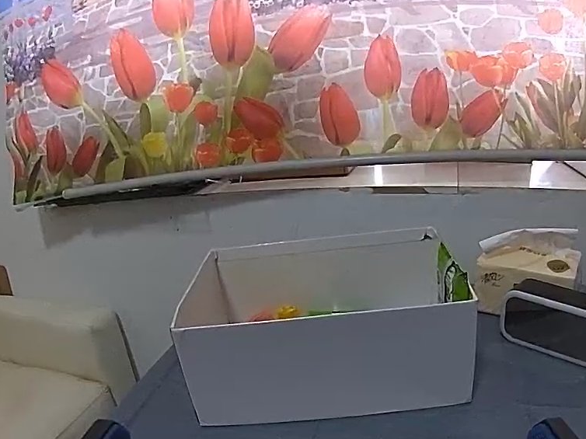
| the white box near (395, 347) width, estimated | 277 mm |
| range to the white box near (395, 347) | 430 mm |
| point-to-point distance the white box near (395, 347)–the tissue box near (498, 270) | 228 mm |
